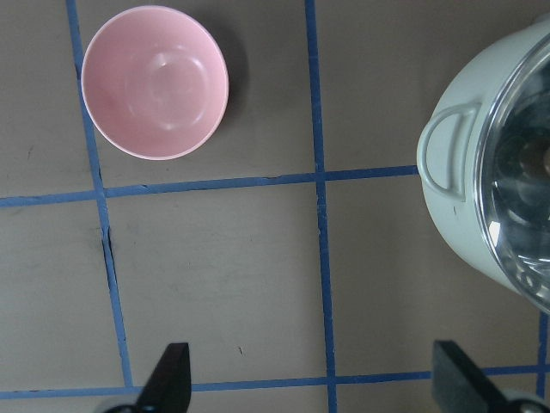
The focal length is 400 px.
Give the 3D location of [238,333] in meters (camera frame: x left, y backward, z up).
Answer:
(0.046, -0.457, -0.147)

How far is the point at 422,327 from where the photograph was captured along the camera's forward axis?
448 mm

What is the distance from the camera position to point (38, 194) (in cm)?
43.8

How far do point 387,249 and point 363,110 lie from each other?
0.497ft

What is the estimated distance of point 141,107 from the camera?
407 millimetres

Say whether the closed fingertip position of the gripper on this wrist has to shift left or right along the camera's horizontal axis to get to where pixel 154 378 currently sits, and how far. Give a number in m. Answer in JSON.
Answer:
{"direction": "left", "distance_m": 0.049}

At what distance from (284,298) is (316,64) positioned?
0.833 ft

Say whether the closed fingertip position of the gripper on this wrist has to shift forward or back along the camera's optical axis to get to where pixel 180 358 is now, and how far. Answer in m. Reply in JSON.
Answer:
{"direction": "back", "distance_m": 0.027}

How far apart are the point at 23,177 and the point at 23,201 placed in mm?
27

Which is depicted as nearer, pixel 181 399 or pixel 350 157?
pixel 181 399

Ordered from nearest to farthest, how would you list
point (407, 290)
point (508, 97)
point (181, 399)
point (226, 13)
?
point (181, 399) < point (508, 97) < point (226, 13) < point (407, 290)

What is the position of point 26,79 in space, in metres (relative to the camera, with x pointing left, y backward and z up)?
(0.266, -0.417, 0.133)

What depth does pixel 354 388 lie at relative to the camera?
1.522 ft

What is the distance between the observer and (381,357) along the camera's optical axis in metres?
0.46

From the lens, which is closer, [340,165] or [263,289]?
[340,165]

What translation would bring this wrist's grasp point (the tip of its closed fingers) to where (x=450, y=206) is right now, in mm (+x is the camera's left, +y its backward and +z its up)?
(-132, -172, 57)

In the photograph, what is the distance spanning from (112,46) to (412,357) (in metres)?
0.45

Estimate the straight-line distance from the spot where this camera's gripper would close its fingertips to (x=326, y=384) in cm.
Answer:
34.2

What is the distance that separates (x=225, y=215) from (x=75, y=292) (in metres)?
0.20

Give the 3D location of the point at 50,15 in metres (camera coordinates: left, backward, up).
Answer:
(0.234, -0.405, 0.194)

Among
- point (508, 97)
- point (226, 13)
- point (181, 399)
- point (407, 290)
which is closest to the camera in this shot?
point (181, 399)

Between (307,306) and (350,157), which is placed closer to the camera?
(350,157)

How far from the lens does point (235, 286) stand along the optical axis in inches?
17.63

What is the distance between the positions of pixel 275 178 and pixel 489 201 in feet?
0.68

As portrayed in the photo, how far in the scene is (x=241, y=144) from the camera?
42.0 centimetres

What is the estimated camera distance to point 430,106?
16.00 inches

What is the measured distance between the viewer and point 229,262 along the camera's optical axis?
443 millimetres
